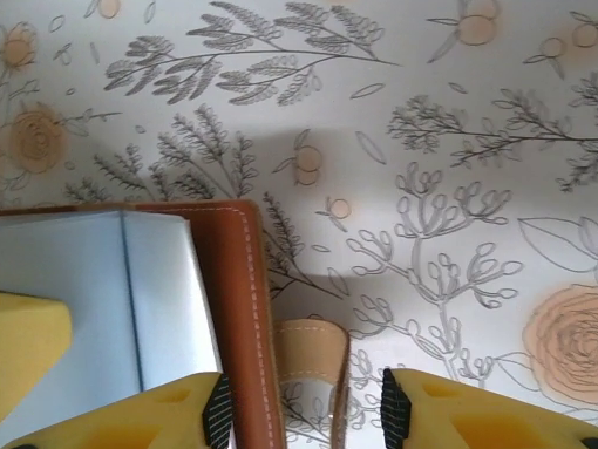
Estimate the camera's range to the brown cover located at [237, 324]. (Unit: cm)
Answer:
13.7 centimetres
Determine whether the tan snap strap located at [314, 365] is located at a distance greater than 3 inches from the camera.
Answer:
yes
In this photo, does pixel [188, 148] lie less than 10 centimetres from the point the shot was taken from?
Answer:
no
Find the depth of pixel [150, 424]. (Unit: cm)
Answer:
7.0 centimetres
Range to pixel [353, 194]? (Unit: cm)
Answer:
15.6 centimetres
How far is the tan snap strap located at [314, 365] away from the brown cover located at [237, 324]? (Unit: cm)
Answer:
4.1 centimetres
